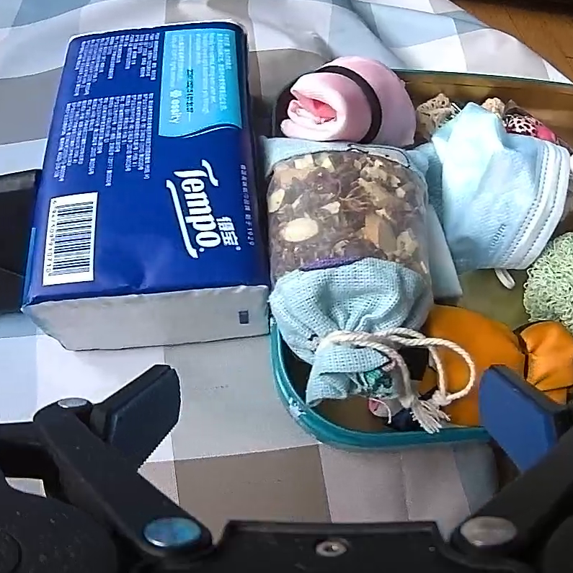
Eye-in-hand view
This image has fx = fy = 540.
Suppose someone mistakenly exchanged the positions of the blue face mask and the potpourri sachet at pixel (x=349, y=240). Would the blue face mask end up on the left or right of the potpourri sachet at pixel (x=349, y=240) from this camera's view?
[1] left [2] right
[1] left
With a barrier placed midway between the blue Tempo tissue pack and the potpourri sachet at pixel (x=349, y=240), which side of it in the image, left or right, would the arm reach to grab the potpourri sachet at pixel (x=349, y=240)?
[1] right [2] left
[1] right
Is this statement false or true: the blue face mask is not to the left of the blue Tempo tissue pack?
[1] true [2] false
[1] true
